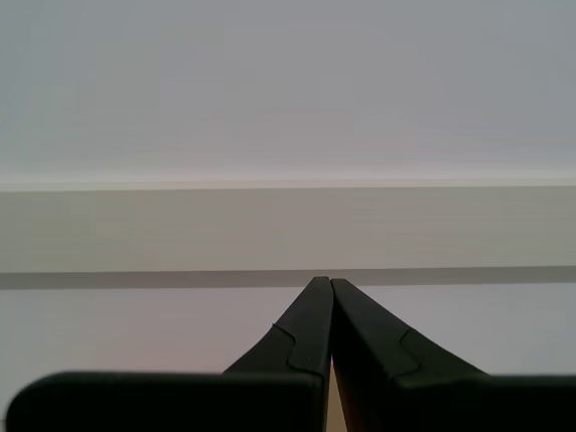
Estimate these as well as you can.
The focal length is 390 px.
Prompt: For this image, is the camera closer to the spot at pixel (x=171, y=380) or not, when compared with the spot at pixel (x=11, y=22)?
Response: Yes.

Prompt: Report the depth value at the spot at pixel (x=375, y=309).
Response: Measured from the camera, the spot at pixel (x=375, y=309) is 3.2 in away.

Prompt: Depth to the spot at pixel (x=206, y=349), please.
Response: The spot at pixel (x=206, y=349) is at a depth of 19.8 in.

